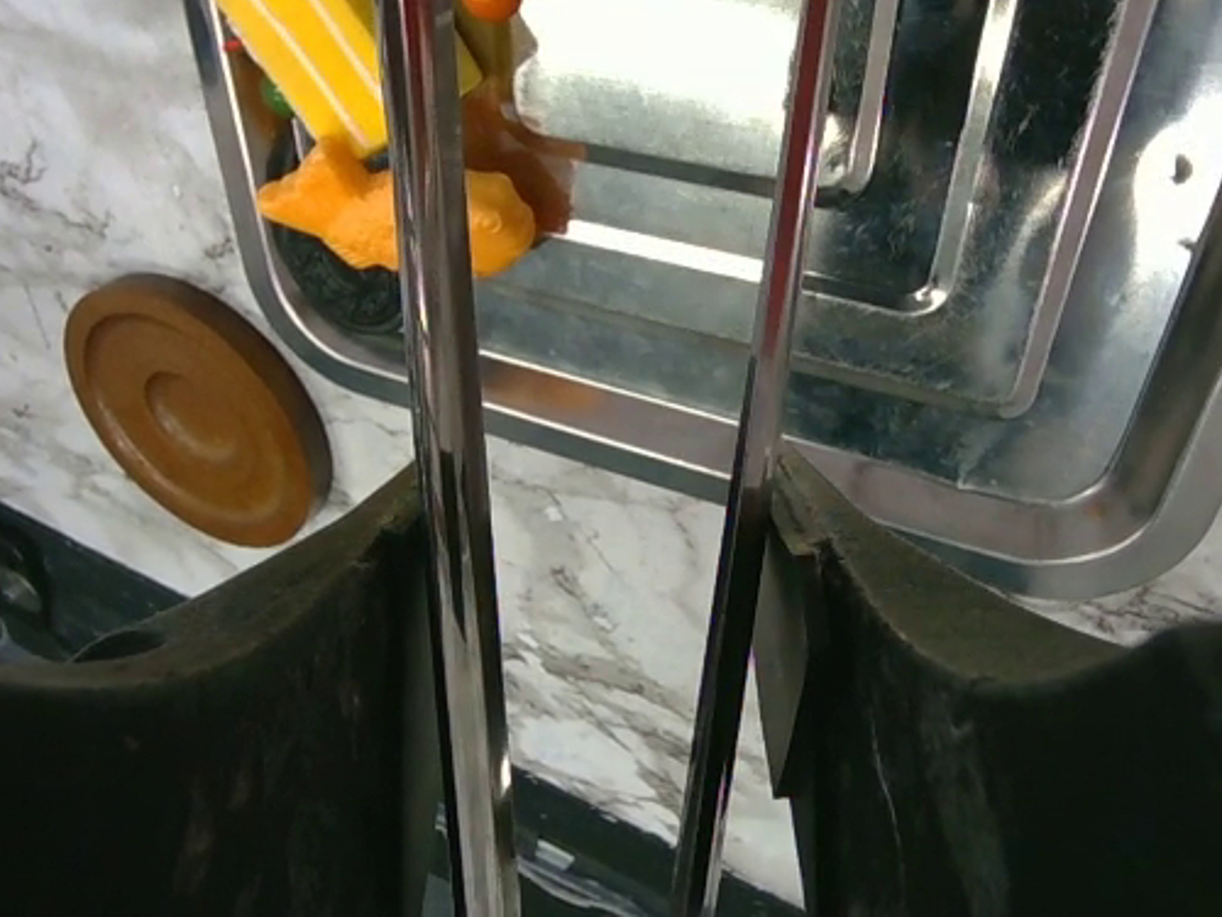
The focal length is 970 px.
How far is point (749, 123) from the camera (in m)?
0.21
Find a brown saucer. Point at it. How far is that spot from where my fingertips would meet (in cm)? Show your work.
Where the fingertips would meet: pixel (608, 452), depth: about 14.9 cm
Brown saucer: pixel (189, 397), depth: about 33.8 cm
Forward = object depth - fingertip depth = 33.8 - 14.9 = 18.9 cm
Right of the fingertips: about -15.7 cm
Down from the fingertips: about 0.4 cm
Total distance = sqrt(forward^2 + right^2 + down^2) = sqrt(18.9^2 + (-15.7)^2 + 0.4^2) = 24.6 cm
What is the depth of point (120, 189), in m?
0.30
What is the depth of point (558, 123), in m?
0.23
